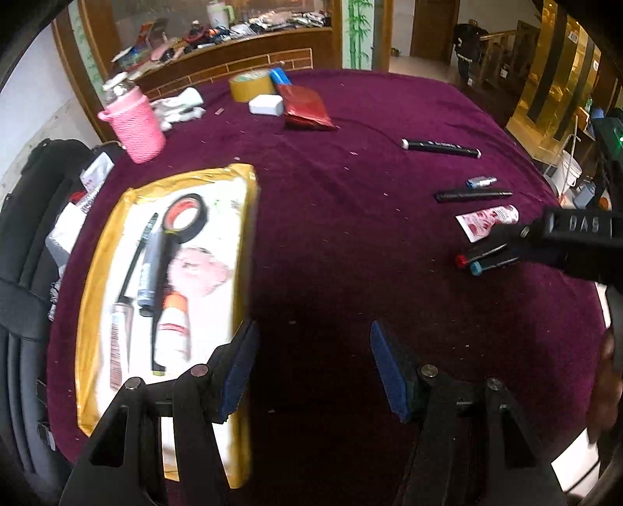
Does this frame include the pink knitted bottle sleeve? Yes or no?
Yes.
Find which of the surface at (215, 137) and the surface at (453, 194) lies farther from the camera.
The surface at (215, 137).
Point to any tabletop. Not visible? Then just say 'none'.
(370, 117)
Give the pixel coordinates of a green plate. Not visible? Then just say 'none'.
none
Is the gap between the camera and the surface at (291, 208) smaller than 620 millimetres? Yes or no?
Yes.
